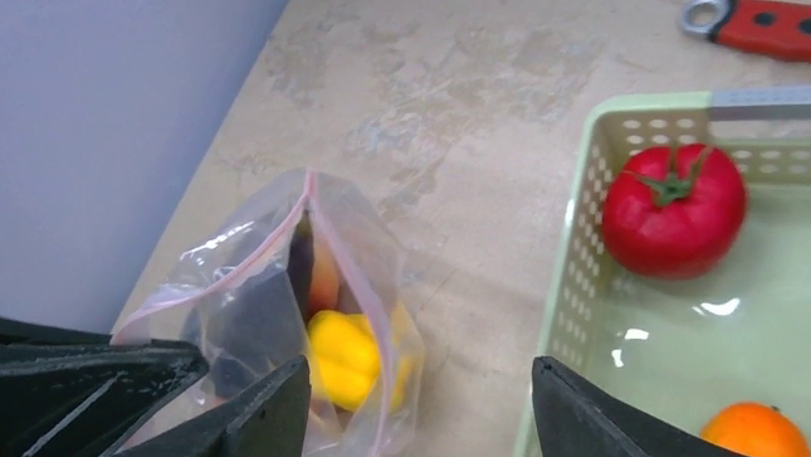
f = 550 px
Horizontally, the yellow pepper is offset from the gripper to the left.
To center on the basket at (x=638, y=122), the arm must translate right.
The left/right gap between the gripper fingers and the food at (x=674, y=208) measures 5.4 inches right.
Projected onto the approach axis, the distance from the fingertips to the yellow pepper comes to 4.9 inches.
